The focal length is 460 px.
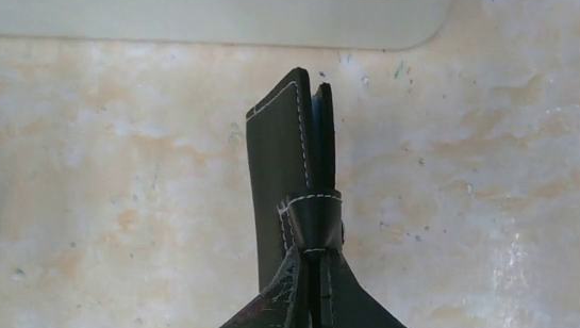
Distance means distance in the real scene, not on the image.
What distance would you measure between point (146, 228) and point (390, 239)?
14.9 cm

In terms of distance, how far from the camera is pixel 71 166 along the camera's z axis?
0.306 m

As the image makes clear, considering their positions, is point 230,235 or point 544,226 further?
point 230,235

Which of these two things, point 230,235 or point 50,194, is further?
point 50,194

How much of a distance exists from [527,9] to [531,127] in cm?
6.6

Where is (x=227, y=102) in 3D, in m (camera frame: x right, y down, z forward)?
(-0.037, -0.036, 0.285)

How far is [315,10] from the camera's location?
0.708ft

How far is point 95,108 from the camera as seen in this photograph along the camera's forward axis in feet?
1.004

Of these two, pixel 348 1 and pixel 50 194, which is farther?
pixel 50 194

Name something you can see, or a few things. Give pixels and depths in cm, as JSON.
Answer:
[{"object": "holder", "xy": [288, 164], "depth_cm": 15.9}, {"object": "tray", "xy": [201, 22], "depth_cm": 25.2}]

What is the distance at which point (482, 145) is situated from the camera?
0.810 feet

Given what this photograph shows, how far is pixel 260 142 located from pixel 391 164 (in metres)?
0.096

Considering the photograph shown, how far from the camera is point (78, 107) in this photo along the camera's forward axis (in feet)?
1.014

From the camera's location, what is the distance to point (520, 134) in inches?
9.55

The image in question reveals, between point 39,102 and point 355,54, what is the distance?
20.7 centimetres

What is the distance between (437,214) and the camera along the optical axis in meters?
0.249

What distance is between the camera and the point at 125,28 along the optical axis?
27.5 cm

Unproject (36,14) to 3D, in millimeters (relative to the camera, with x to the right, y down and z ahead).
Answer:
(-136, -80, 267)
